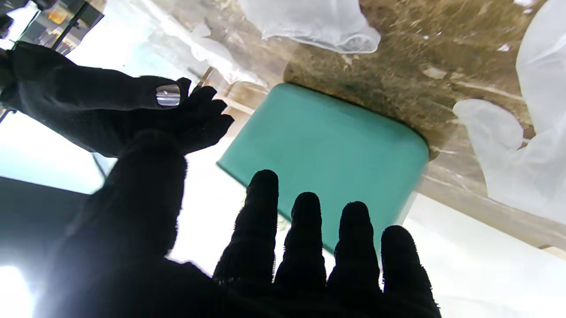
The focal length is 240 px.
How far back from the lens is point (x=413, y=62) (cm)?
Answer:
16.2
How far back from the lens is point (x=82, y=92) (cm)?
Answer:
15.3
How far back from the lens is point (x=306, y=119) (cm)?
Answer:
29.0
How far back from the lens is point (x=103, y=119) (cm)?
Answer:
18.9
